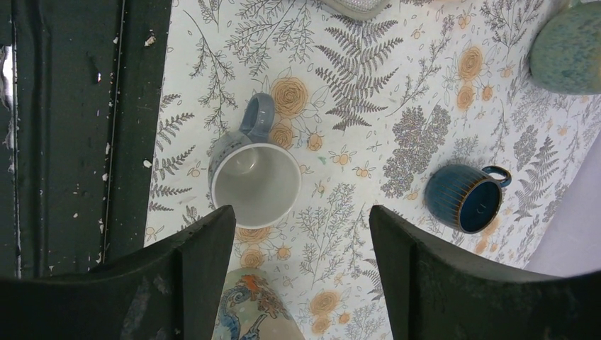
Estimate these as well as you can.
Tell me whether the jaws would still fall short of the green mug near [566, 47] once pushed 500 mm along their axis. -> Nope
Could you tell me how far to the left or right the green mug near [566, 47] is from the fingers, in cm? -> Right: 30.7 cm
